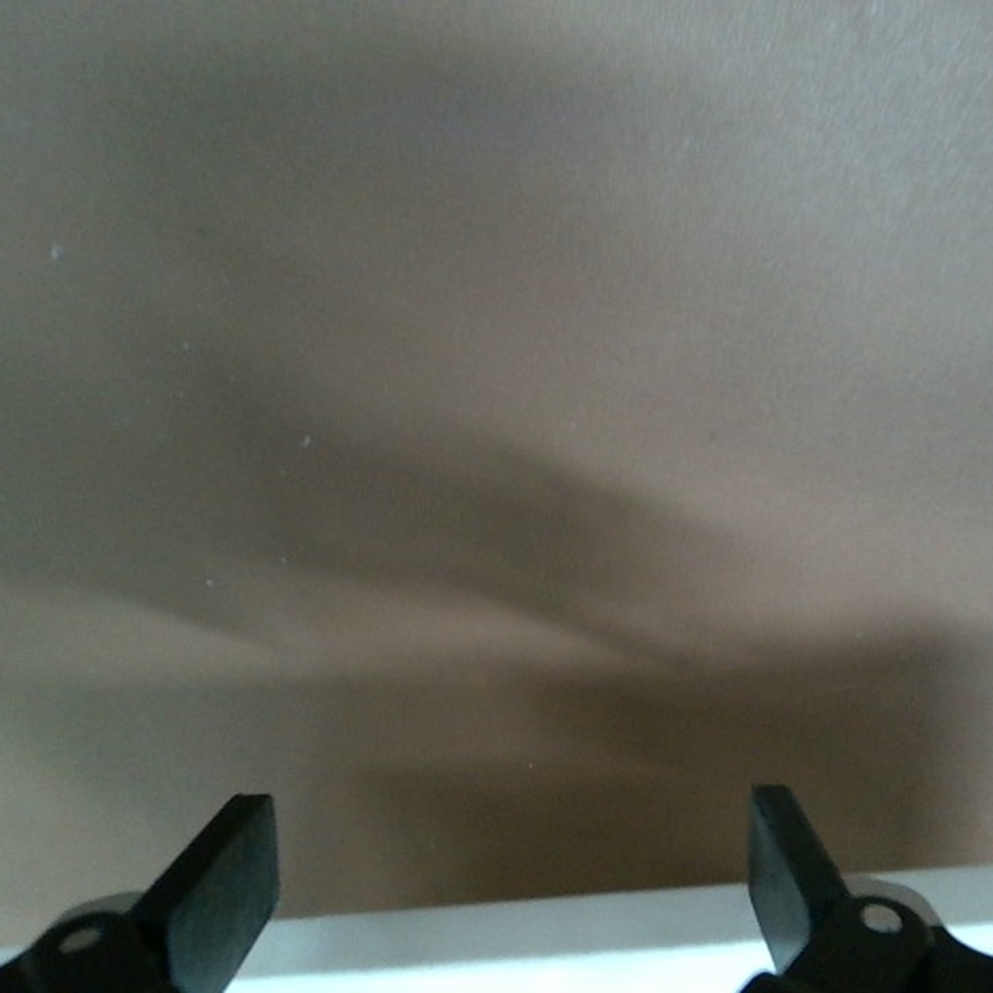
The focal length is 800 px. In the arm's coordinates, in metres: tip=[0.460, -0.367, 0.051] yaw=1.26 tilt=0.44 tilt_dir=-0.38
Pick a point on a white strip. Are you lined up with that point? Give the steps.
White strip: pixel (522, 929)
Going straight down, the gripper lands at: (533, 634)
Offset right in the picture ≈ 0.001 m
Offset up in the picture ≈ -0.017 m
Picture right, in the arm's axes = (cos(yaw), sin(yaw)) = (cos(1.26), sin(1.26)) = (0.306, 0.952)
Picture up, in the arm's axes = (-sin(yaw), cos(yaw)) = (-0.952, 0.306)
Move = offset right × picture right + offset up × picture up = 0.001 × (0.306, 0.952) + (-0.017) × (-0.952, 0.306) = (0.016, -0.004) m
Goal = tip + move = (0.460, -0.367) + (0.016, -0.004) = (0.476, -0.371) m
Length of the move = √(0.016² + (-0.004)²) = 0.016 m
Lined up (within 0.02 m)? 0.016 < 0.02, so yes
